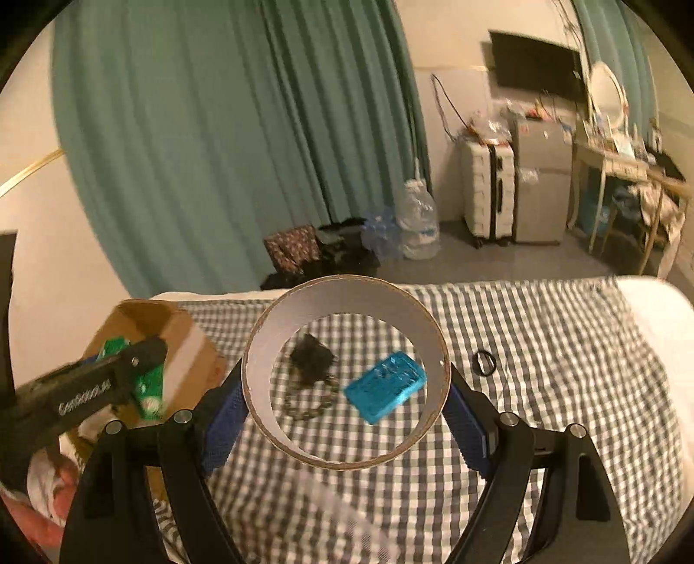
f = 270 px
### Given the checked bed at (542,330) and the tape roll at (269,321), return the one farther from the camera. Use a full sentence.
Seen from the camera, of the checked bed at (542,330) and the tape roll at (269,321) the further one is the checked bed.

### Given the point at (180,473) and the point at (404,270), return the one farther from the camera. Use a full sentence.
Seen from the camera, of the point at (180,473) and the point at (404,270) the further one is the point at (404,270).

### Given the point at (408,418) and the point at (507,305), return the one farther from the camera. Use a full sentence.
Seen from the camera, of the point at (408,418) and the point at (507,305) the further one is the point at (507,305).

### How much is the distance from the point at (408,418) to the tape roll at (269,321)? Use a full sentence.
The distance separating the point at (408,418) and the tape roll at (269,321) is roughly 24.2 centimeters.

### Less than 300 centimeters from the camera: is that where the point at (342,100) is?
yes

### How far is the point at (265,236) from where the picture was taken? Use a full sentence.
Along the camera's viewing axis, the point at (265,236) is 148.1 centimeters out.

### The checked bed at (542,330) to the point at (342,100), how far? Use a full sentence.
The actual distance between the checked bed at (542,330) and the point at (342,100) is close to 182.5 centimeters.

